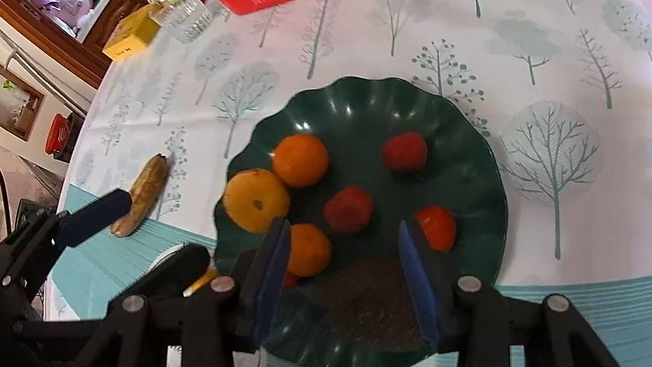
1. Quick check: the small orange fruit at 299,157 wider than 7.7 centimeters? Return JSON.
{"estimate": false}
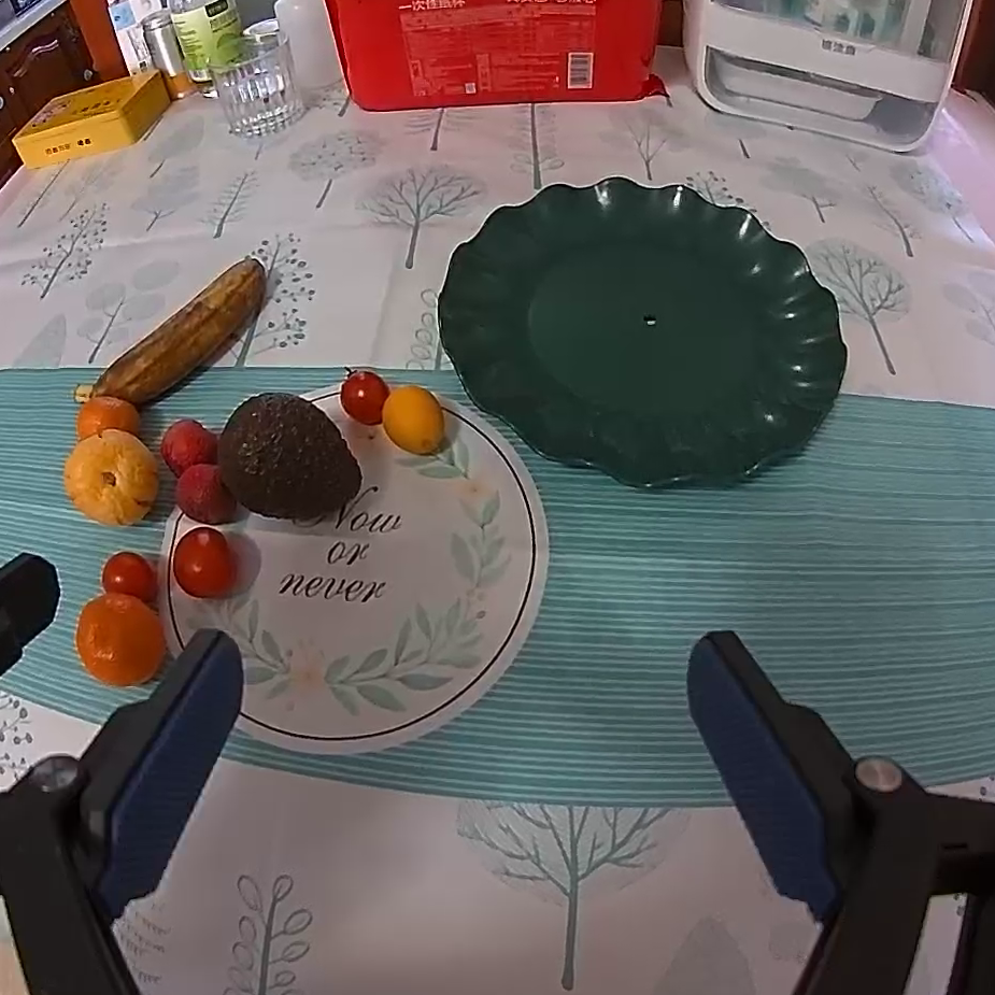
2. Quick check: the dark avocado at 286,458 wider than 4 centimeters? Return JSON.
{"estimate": true}
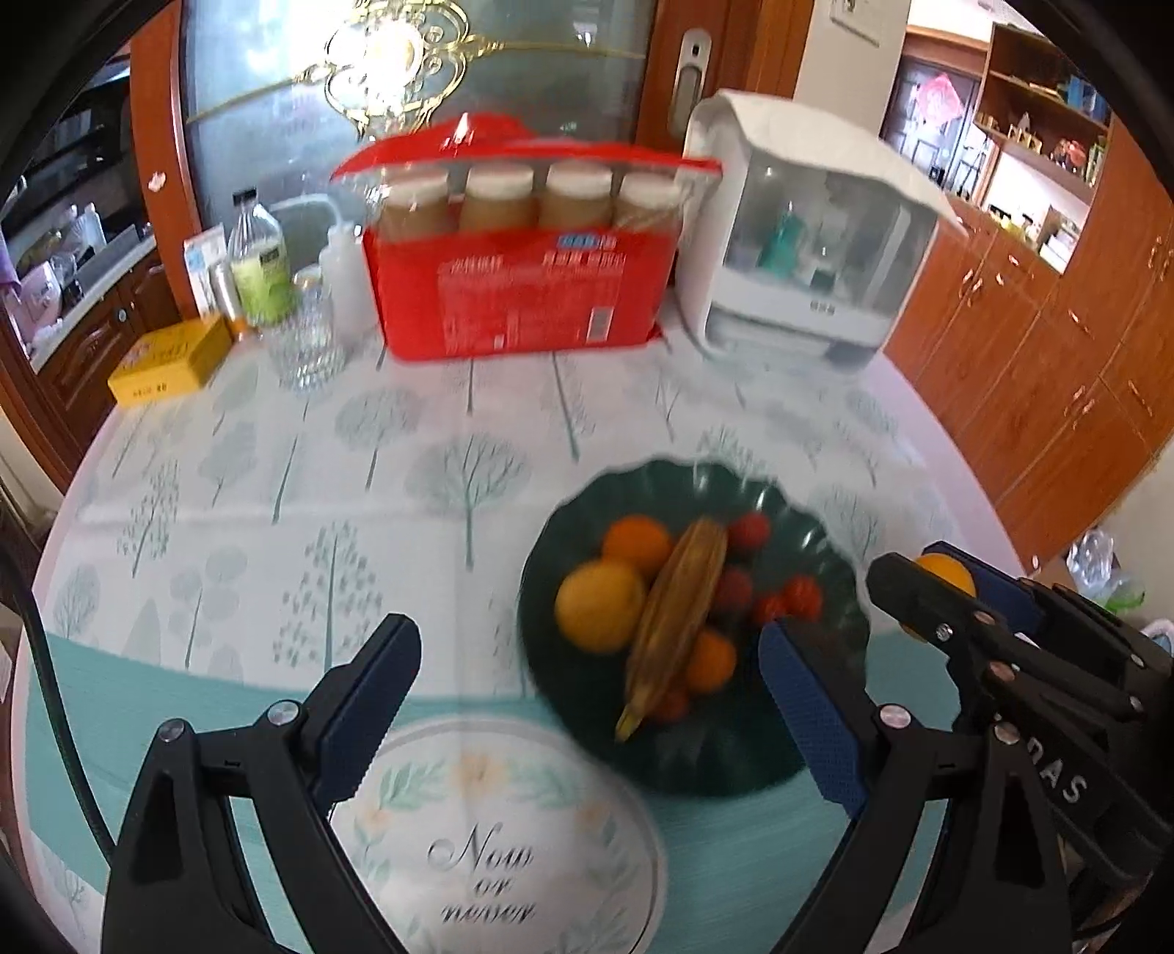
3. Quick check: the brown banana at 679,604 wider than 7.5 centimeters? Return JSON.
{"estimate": false}
